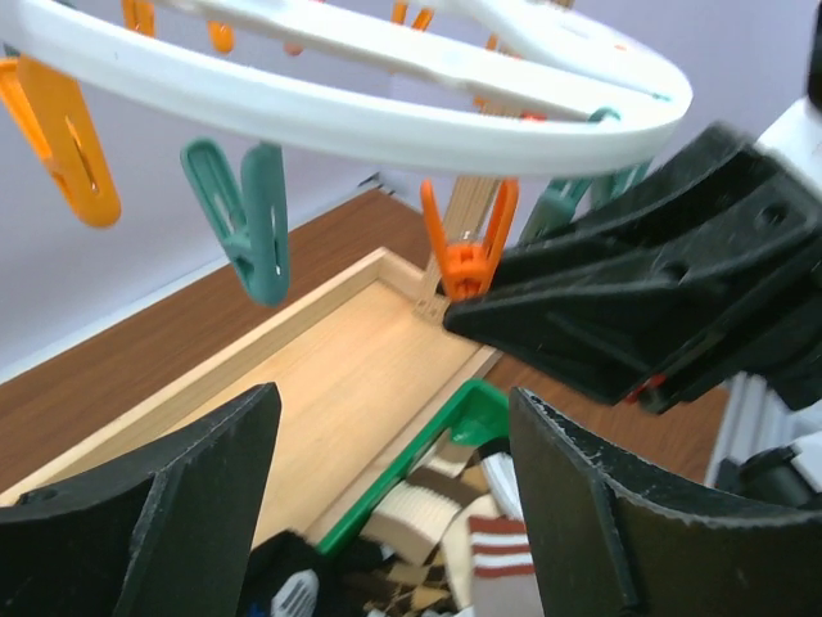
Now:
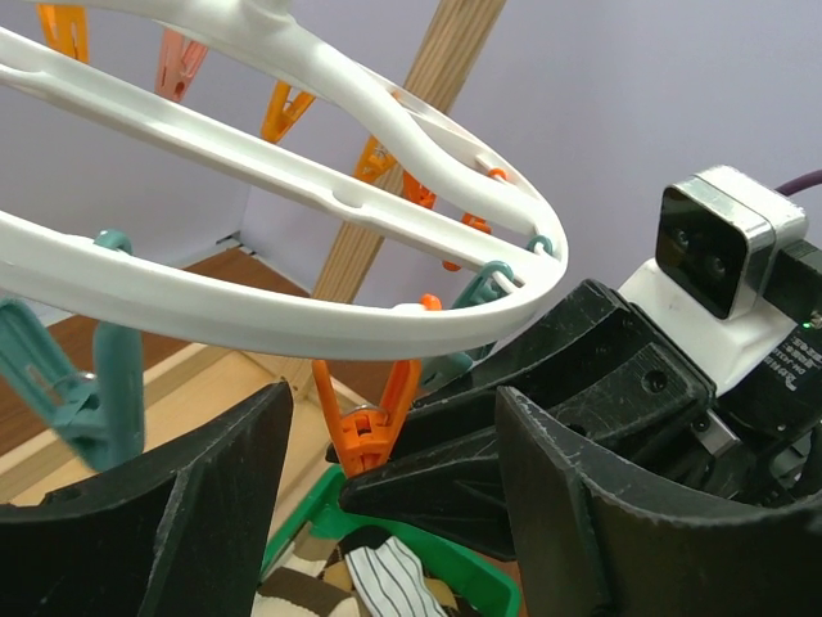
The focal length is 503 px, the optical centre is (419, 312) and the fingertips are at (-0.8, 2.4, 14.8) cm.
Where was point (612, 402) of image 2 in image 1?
[720, 240]
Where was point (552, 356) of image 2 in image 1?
[666, 203]
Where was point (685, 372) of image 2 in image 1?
[809, 206]
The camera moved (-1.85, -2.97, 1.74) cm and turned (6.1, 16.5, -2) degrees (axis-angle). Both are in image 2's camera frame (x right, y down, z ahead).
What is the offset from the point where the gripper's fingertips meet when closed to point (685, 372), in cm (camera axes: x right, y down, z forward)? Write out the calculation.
Match in image 1: (809, 206)
Lens distortion: small
Without the rotation = (809, 206) rotated by (-6.1, -16.5, 2) degrees = (613, 282)
Parallax in y = 282 - 372 = -90 px
Pixels from centre = 282 - 312 = -30 px
Depth = (focal length * move down - pixels from centre * move ahead) / parallax = (503 * (-2.97) - (-30) * 1.74) / (-90) = (-1493.91 - (-52.2)) / (-90) = -1441.71 / (-90) = 16.0 cm
Right of the camera = (x - centre x) * depth / focal length = (685 - 419) * 16.0 / 503 = 8.5 cm
Down from the camera = (y - centre y) * depth / focal length = (372 - 312) * 16.0 / 503 = 1.9 cm
Offset = (right, down, depth) - fingertips = (8.5, 1.9, 16.0) - (-0.8, 2.4, 14.8) = (9.3, -0.5, 1.2) cm
Between the fingers? no
